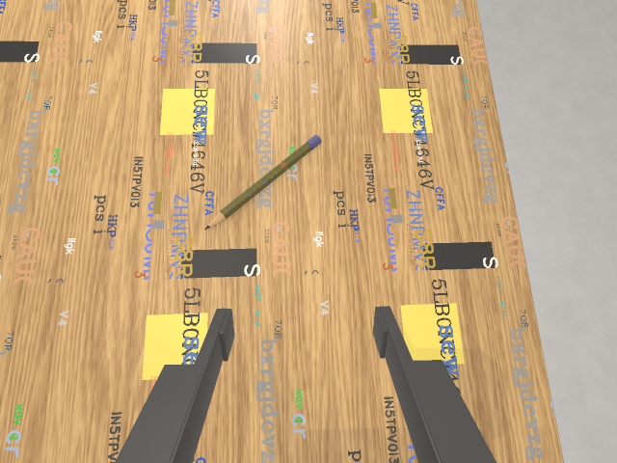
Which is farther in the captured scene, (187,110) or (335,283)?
(187,110)

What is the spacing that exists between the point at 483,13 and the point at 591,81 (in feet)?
1.387

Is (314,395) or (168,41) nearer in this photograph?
(314,395)

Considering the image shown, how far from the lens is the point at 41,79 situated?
0.252 meters

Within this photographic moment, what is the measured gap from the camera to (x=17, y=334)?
0.210 meters

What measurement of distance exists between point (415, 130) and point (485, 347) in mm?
173

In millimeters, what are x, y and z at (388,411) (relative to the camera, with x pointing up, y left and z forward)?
(-120, -54, 211)

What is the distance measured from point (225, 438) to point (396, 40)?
0.336 m

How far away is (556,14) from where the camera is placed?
1.104 m

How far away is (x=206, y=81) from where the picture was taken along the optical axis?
0.259 metres

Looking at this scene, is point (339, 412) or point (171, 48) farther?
point (171, 48)

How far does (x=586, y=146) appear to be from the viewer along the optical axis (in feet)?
3.258

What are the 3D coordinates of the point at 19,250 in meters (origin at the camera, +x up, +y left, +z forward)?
(-0.013, 0.203, 0.222)

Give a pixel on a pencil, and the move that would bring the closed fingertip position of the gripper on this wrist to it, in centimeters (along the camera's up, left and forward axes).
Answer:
(265, 180), offset (8.4, 3.0, 7.2)

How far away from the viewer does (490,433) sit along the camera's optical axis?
0.211 m

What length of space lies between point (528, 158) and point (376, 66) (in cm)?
94.1

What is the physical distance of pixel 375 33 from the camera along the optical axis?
278 mm

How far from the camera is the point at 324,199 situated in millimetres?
242
